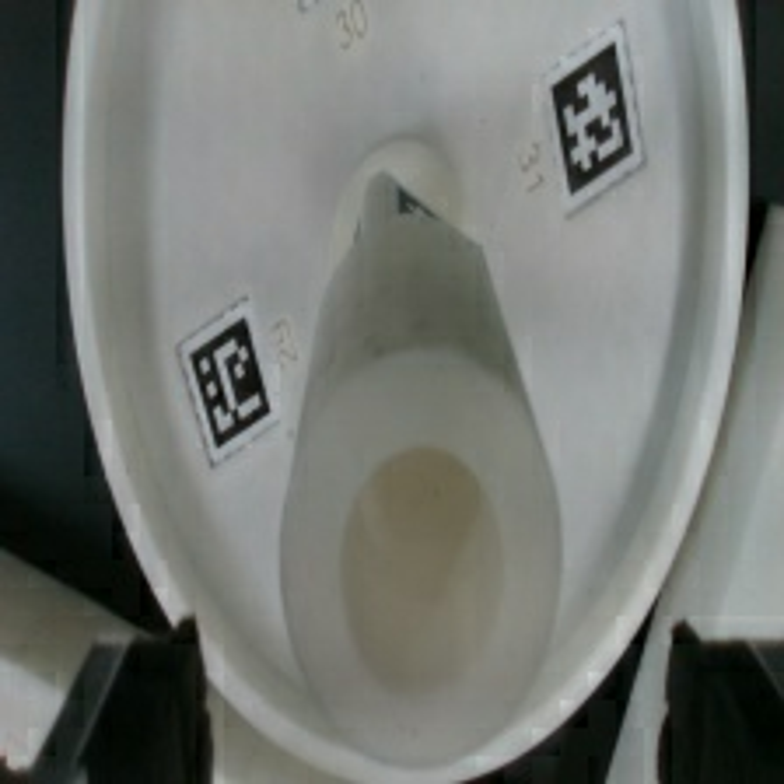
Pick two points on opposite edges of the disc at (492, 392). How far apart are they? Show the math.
True size ≈ 19.7 cm
Opposite edges: (85, 392), (726, 392)
Apparent size = 726 − 85 = 641 px
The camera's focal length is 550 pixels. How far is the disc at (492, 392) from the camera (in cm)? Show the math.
Depth = focal length × true size / apparent size = 550 × 19.7 / 641 = 16.9 cm
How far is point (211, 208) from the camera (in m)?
0.173
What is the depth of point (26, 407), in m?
0.186
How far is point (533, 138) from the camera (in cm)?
17.0
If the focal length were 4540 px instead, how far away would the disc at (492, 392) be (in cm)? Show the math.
Depth = focal length × true size / apparent size = 4540 × 19.7 / 641 = 139.5 cm
